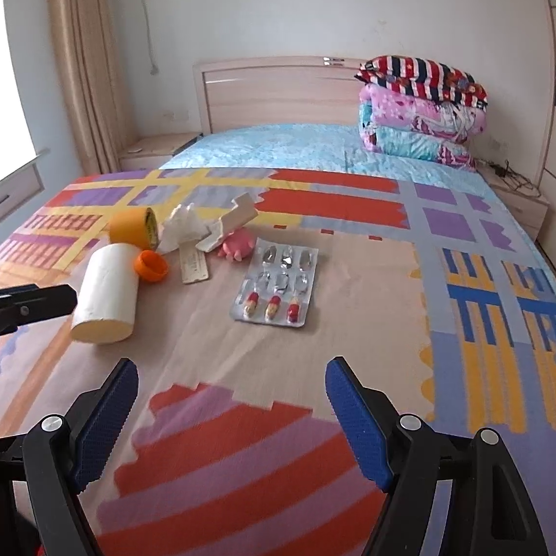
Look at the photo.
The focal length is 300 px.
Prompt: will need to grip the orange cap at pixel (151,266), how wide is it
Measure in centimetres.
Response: around 3.1cm

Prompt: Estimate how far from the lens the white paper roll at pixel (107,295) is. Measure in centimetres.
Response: around 22.3cm

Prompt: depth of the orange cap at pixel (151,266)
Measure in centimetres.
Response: around 26.7cm

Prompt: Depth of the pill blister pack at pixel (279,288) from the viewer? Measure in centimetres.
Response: around 24.6cm

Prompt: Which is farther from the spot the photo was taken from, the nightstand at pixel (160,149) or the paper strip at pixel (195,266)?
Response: the nightstand

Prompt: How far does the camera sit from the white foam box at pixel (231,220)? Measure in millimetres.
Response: around 262mm

